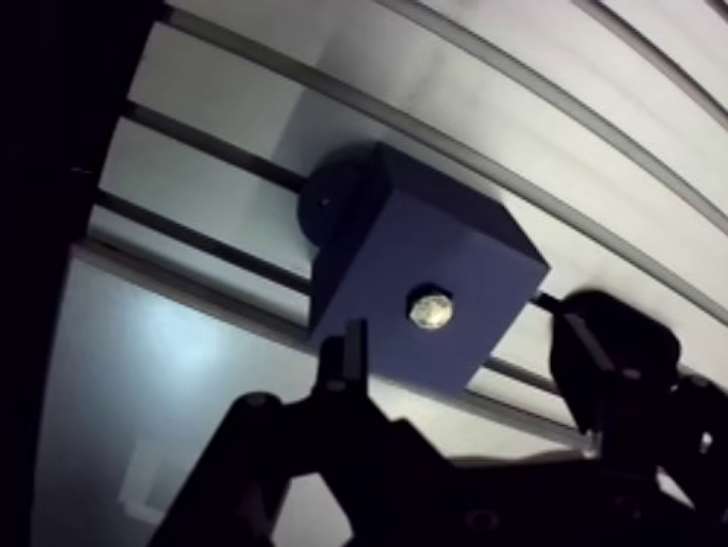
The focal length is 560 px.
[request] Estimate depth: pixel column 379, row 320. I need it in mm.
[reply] 226 mm
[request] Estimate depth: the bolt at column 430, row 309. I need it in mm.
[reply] 221 mm
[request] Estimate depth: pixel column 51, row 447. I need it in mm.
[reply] 327 mm
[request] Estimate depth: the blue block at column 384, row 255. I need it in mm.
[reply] 212 mm
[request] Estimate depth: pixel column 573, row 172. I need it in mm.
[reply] 274 mm
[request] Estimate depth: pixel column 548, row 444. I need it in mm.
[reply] 352 mm
